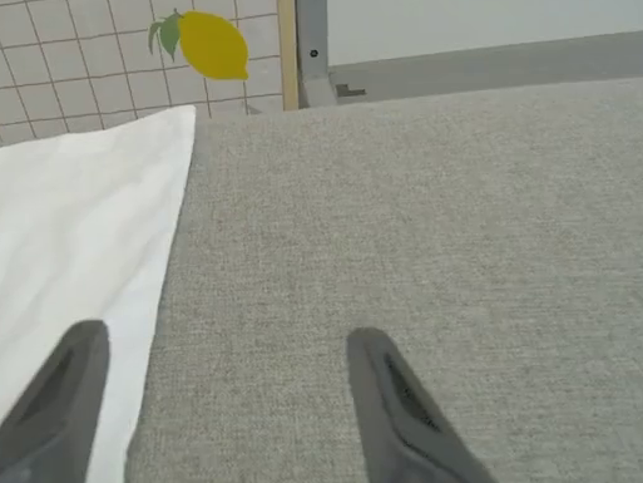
What's the 3D distance the surface at (507,108) to the surface at (375,87), in inches? Round it. Say it as you would aloud.
Answer: thirty inches
Less than 3 inches from the camera: is that where the surface at (15,320) is? Reply YES or NO.
Answer: NO
Depth of the surface at (623,236) from the viewer, in inches? Round it. Say it as you would aloud.
Answer: eight inches
Please give distance of the surface at (508,318) from the surface at (623,236). [inches] Round it. Say it as you would aloud.
Answer: two inches
Which of the two, the surface at (507,108) or the surface at (375,87), is further from the camera?
Answer: the surface at (375,87)
Estimate depth: the surface at (508,318). [inches] Round it. Say it as you would aloud.
Answer: seven inches
At what distance from the camera does the surface at (77,262) appear, in inches? Round it. Say it as you would aloud.
Answer: eight inches
